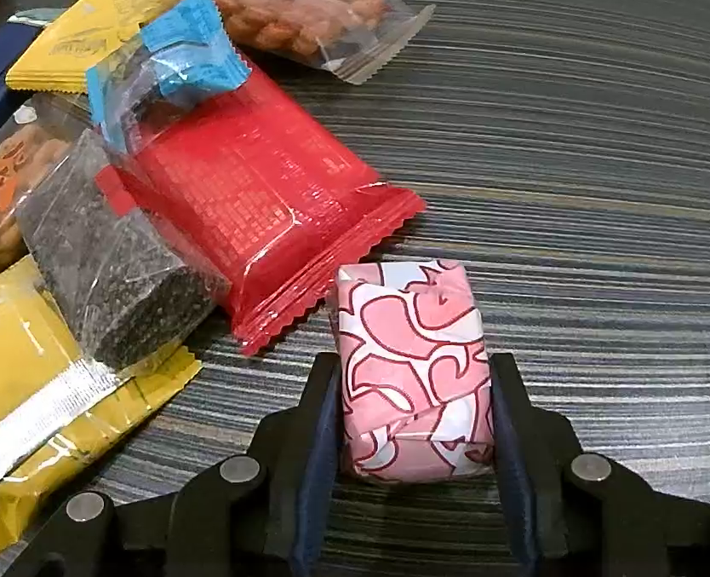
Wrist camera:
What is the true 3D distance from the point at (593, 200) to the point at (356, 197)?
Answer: Roughly 7 centimeters.
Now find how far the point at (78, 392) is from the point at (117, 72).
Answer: Roughly 10 centimeters.
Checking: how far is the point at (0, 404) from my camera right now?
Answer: Roughly 12 centimeters.
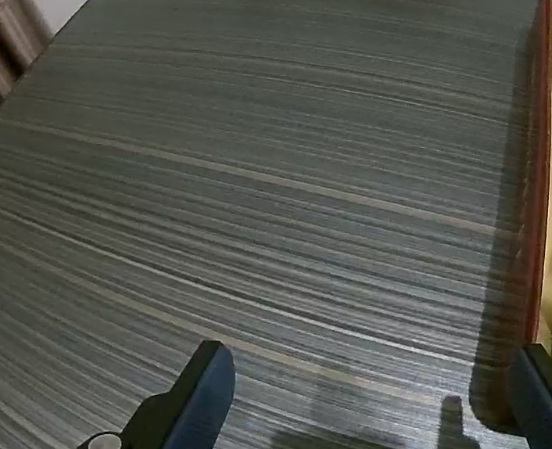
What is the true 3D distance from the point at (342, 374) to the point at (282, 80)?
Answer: Roughly 16 centimeters.
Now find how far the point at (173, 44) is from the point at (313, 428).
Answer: Roughly 24 centimeters.
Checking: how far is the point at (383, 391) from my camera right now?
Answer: Roughly 16 centimeters.
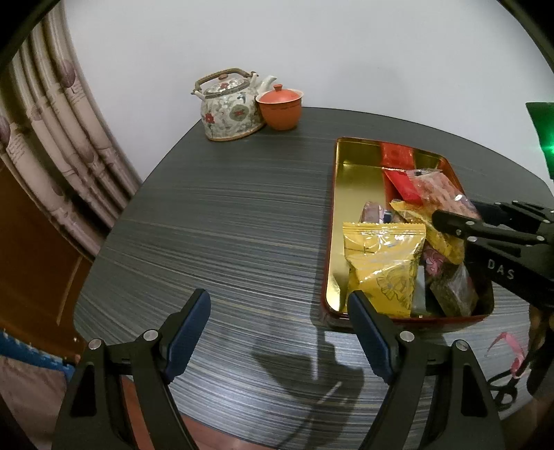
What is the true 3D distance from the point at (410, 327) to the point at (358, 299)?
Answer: Roughly 10 centimeters.
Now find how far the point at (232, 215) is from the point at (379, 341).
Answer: Roughly 23 centimeters.
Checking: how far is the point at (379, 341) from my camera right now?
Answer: Roughly 7 centimeters.
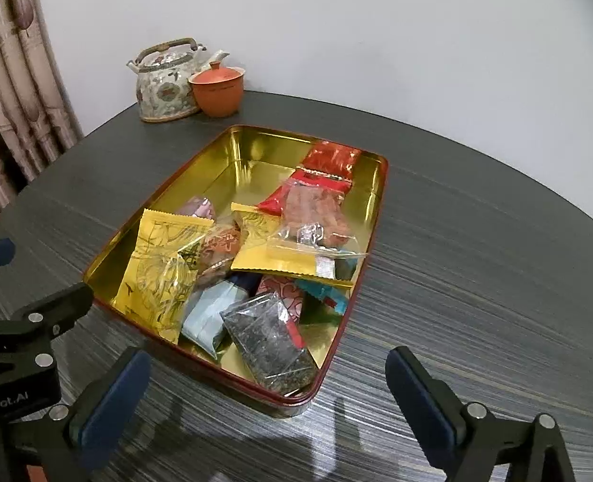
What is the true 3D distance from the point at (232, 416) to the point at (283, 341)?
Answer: Roughly 7 centimeters.
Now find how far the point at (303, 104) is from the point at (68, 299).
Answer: Roughly 46 centimeters.
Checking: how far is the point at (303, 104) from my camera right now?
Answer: Roughly 47 centimeters.
